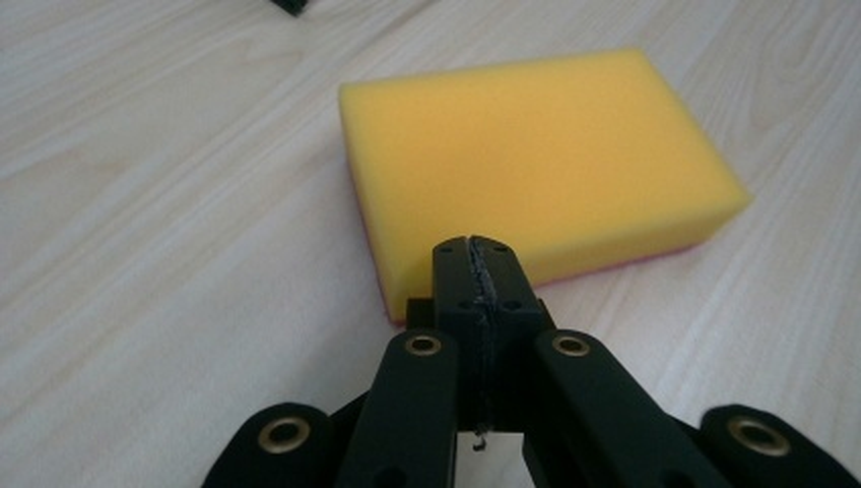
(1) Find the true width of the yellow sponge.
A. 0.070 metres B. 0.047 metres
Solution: A.
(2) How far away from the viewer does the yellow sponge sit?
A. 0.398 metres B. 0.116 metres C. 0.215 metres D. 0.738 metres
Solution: B.
